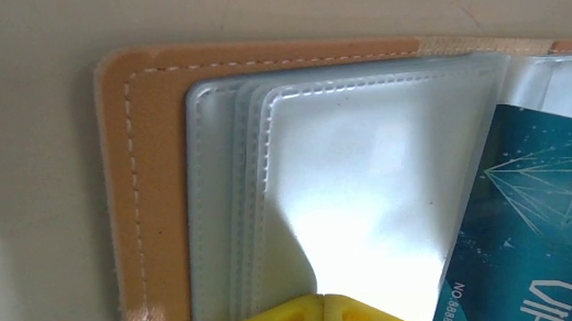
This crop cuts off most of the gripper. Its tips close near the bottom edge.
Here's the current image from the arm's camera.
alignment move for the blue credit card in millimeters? 56 mm to the right / 5 mm up
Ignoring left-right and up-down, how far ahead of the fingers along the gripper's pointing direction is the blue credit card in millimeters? about 19 mm
